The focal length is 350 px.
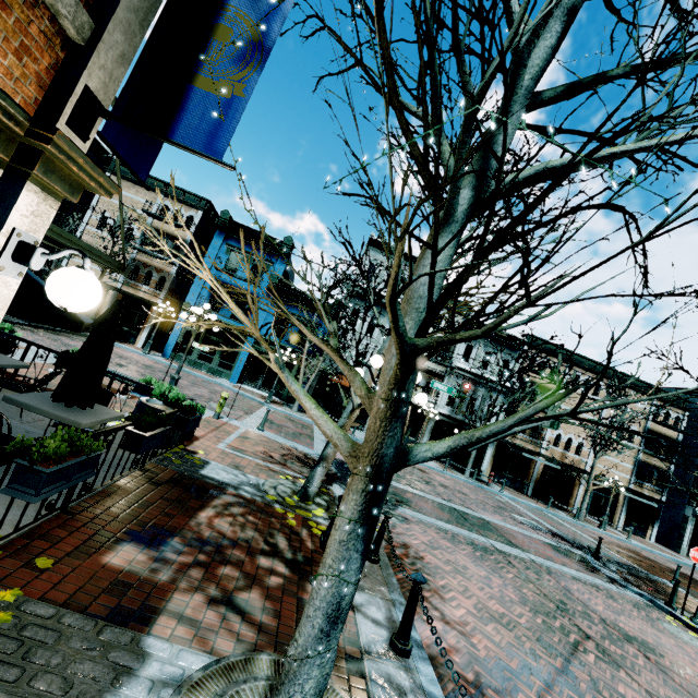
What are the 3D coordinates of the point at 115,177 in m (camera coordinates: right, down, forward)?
(-17.16, -12.60, 25.59)

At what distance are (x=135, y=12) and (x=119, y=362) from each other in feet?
56.6

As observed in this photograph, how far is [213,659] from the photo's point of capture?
122 inches

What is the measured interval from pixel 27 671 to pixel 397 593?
4432mm

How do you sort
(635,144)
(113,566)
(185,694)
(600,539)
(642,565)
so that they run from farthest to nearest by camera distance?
(642,565), (600,539), (113,566), (185,694), (635,144)

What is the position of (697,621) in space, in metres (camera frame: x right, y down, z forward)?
(9.88, 7.72, 9.90)

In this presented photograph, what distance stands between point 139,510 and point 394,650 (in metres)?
3.82

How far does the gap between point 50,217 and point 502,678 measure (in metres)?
7.04

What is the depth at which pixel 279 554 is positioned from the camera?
5.25 m

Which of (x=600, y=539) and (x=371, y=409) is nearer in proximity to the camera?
(x=371, y=409)

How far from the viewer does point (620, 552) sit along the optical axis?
709 inches

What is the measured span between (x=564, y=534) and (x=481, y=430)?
1922 centimetres

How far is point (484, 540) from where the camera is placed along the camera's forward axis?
1062cm

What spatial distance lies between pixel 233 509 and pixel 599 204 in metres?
6.48

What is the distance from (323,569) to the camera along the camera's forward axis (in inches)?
99.6

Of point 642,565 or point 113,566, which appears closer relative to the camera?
point 113,566

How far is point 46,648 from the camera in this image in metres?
2.66

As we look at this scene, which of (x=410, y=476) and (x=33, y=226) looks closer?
(x=33, y=226)

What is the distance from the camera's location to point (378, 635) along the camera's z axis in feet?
14.0

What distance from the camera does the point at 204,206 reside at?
26.1m

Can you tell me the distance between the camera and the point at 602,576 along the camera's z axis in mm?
11781

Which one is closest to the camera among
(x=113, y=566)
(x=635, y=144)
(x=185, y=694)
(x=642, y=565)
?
(x=635, y=144)

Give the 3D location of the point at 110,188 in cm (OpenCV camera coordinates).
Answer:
(-184, -124, 270)
